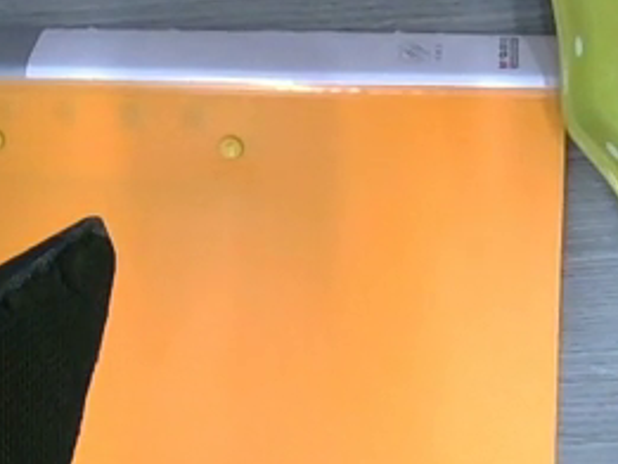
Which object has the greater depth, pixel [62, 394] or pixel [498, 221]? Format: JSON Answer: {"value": "pixel [498, 221]"}
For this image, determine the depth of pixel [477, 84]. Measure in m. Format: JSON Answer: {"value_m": 0.305}
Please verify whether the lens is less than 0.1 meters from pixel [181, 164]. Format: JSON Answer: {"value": false}
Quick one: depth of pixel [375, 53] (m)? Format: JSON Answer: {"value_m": 0.316}
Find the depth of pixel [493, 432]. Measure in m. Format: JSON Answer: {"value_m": 0.323}
